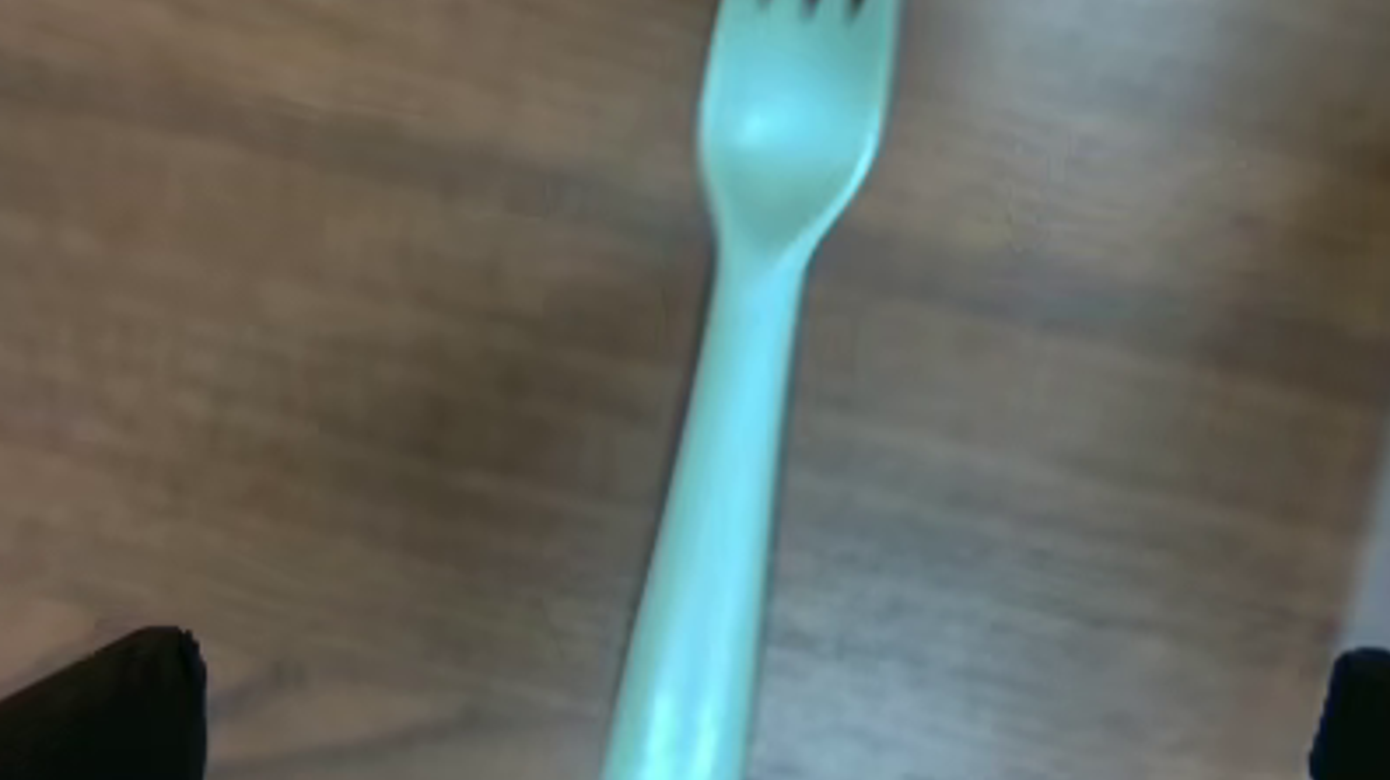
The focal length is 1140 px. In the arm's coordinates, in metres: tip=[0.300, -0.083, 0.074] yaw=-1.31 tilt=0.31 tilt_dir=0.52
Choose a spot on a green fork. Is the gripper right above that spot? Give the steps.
Green fork: at (803, 57)
Spot straight below the gripper: (808, 430)
Gap right in the image ≈ -0.001 m
Gap up in the image ≈ 0.054 m
Image right, in the arm's axes = (cos(yaw), sin(yaw)) = (cos(-1.31), sin(-1.31)) = (0.258, -0.966)
Image up, in the arm's axes = (-sin(yaw), cos(yaw)) = (0.966, 0.258)
Move = gap right × image right + gap up × image up = -0.001 × (0.258, -0.966) + 0.054 × (0.966, 0.258) = (0.052, 0.015) m
Goal = tip + move = (0.300, -0.083) + (0.052, 0.015) = (0.352, -0.068) m
Distance to move = √(0.052² + 0.015²) = 0.054 m
Lined up (within 0.02 m)? 0.054 ≥ 0.02, so no
